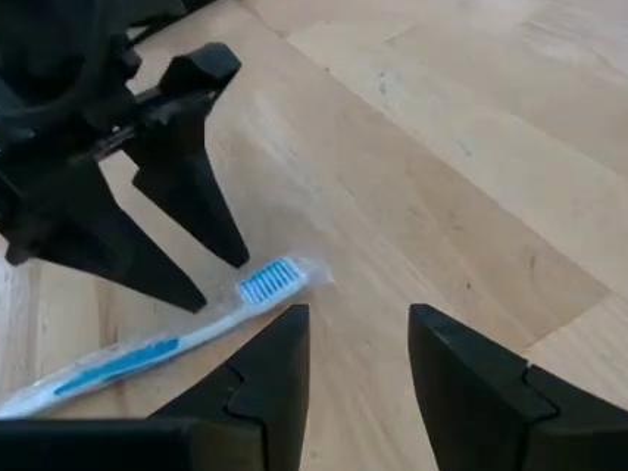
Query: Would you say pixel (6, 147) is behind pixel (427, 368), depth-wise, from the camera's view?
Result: Yes.
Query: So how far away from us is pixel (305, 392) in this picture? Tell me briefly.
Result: I'd estimate 9.1 centimeters.
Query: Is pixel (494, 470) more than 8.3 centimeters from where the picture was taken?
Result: No.
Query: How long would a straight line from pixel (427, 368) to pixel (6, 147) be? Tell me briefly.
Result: The distance is about 16.2 centimeters.
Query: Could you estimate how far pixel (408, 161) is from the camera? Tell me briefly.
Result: Somewhere near 25.3 centimeters.
